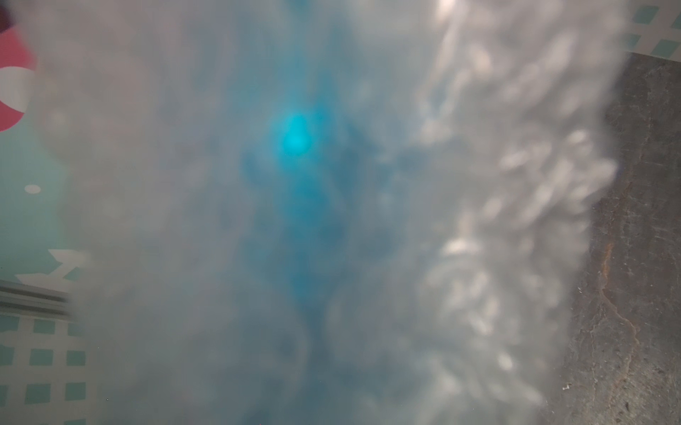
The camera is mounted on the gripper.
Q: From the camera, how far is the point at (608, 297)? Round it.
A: 31 centimeters.
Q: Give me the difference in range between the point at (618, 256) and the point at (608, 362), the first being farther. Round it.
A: 4 centimeters.
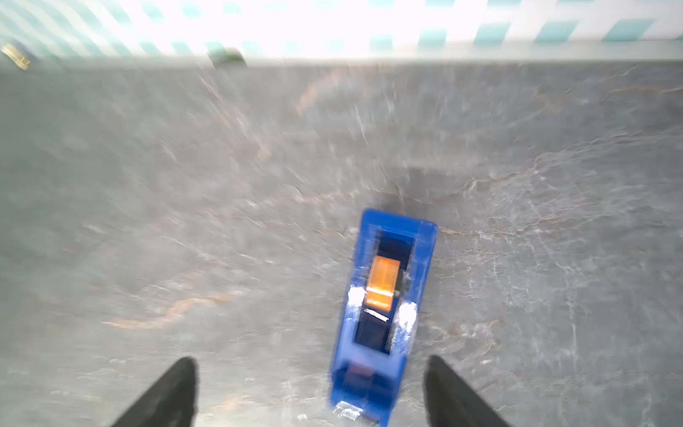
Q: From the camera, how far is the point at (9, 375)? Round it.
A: 32 centimeters.
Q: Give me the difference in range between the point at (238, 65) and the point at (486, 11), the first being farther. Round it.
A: 7 centimeters.
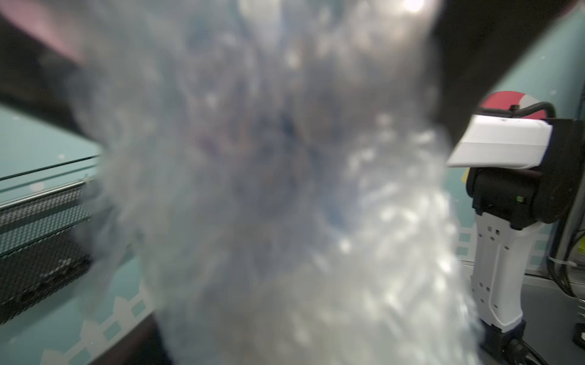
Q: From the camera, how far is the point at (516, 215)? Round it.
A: 27 centimeters.
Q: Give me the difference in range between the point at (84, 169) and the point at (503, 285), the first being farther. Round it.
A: 13 centimeters.
